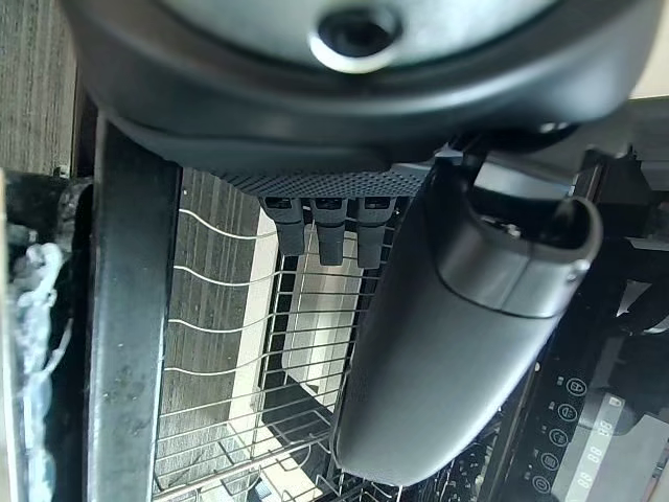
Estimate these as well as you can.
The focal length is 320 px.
**Determine whether the spot at <343, 160> or the spot at <138, 384> is closer to the camera.**
spot at <343, 160>

**Determine whether the spot at <557, 449> or the spot at <153, 185> is closer to the camera.**
spot at <153, 185>

**Determine whether the spot at <160, 203> or the spot at <353, 371> is closer to the camera.**
spot at <353, 371>

**how far away is the spot at <125, 336> from the camera in this shot
(Unit: cm) Digits only.**
9.6

**Q: distance between the spot at <138, 384> and the spot at <343, 160>? (Unit: cm) Digits only.**
9.9

